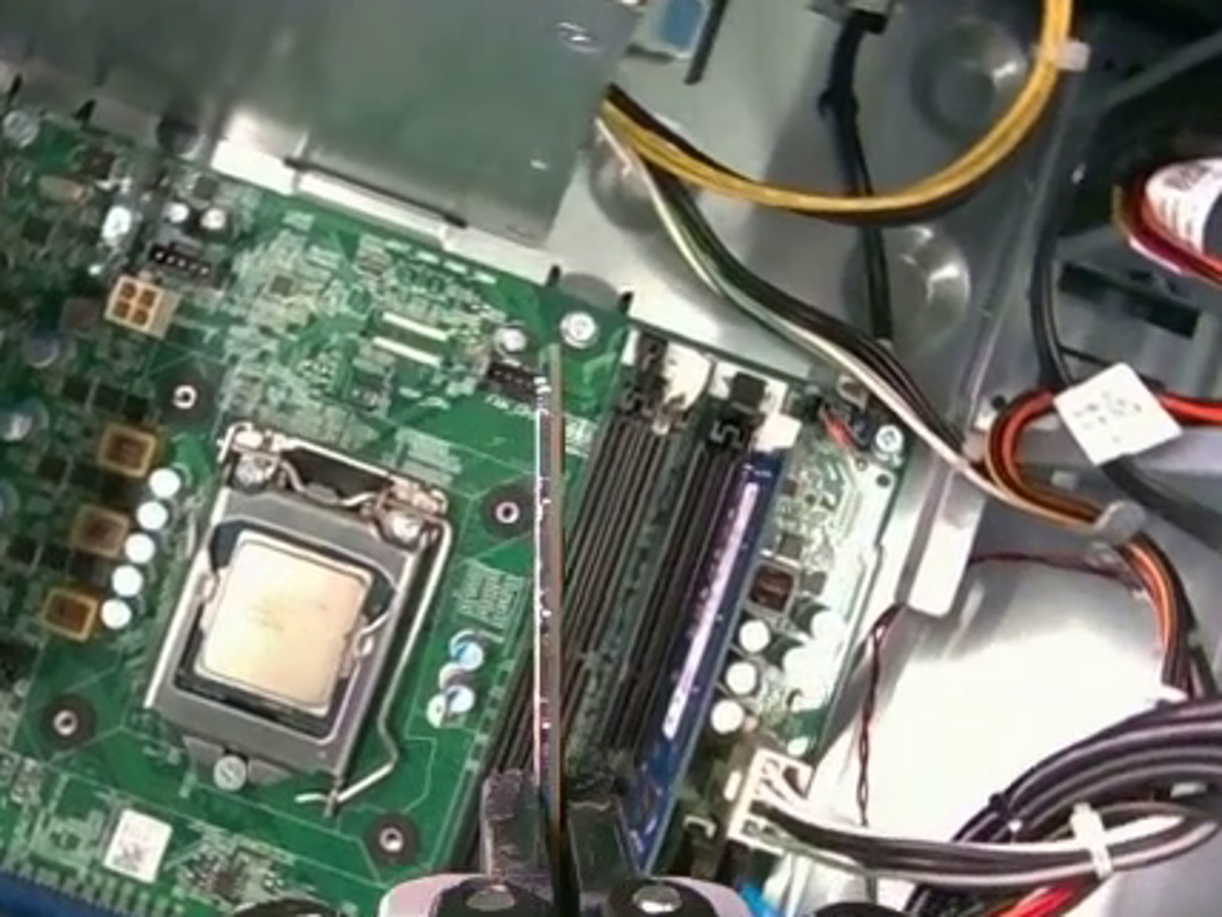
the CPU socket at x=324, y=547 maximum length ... 7.2 cm
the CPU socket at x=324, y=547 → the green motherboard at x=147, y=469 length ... 4.3 cm
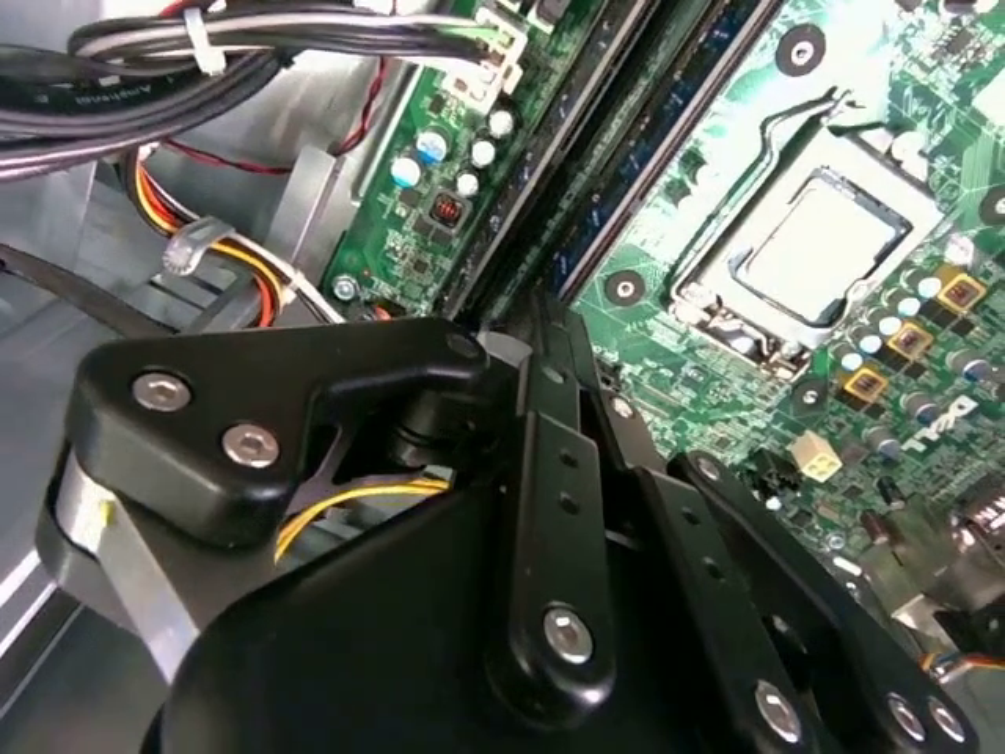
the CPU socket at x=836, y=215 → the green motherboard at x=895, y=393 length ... 7.3 cm
